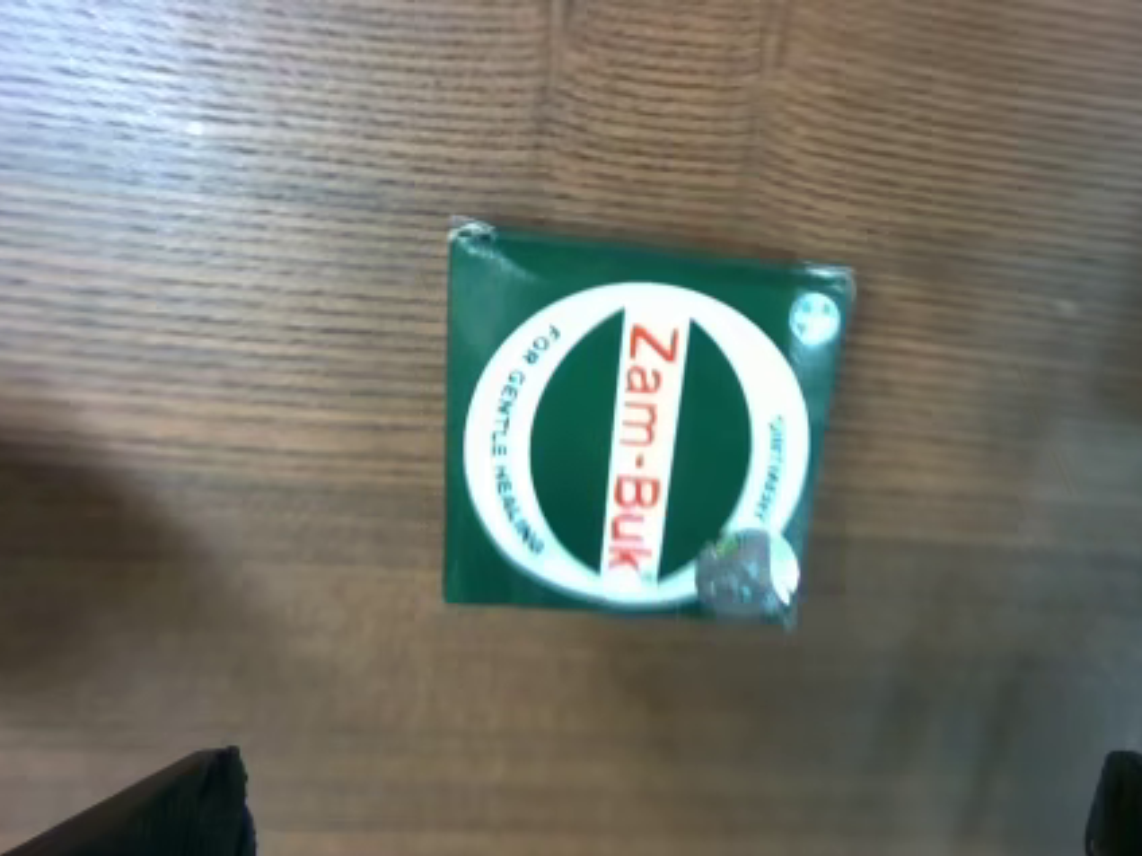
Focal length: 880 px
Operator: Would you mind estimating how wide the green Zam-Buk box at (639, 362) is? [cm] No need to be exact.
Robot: Around 6 centimetres, I'd say.
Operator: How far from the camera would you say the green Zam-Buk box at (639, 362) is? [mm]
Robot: 139 millimetres.
